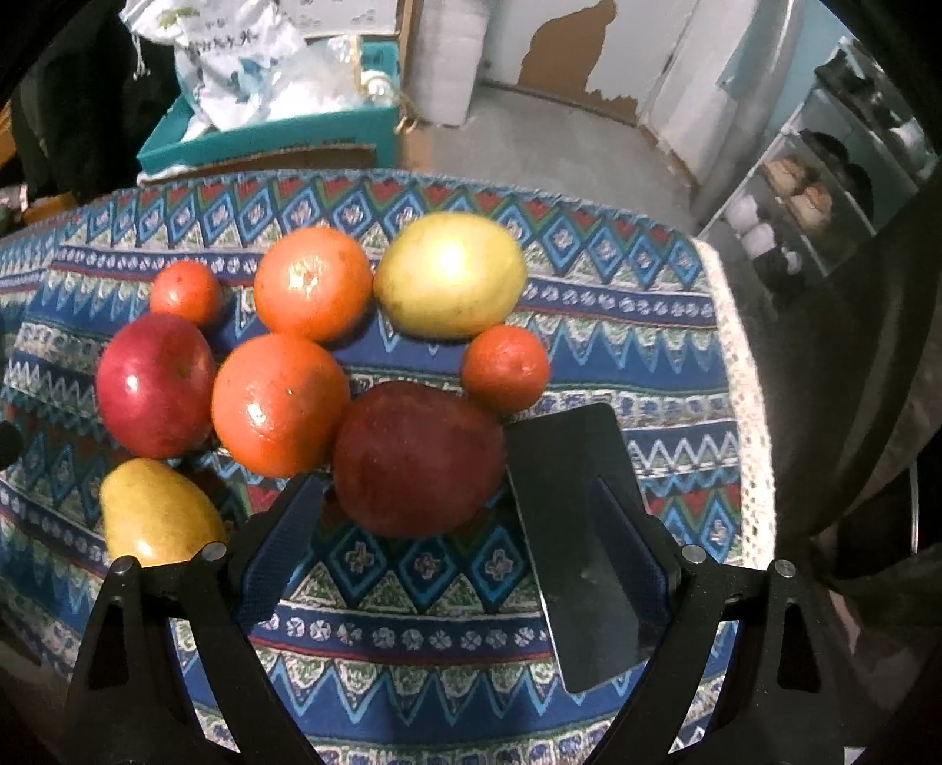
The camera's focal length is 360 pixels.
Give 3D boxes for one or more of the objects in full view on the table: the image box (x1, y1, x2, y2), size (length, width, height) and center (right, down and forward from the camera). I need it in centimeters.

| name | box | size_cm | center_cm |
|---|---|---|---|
| yellow pear | [374, 212, 527, 340] | [7.3, 5.4, 6.2] | [-1.1, -4.7, 18.7] |

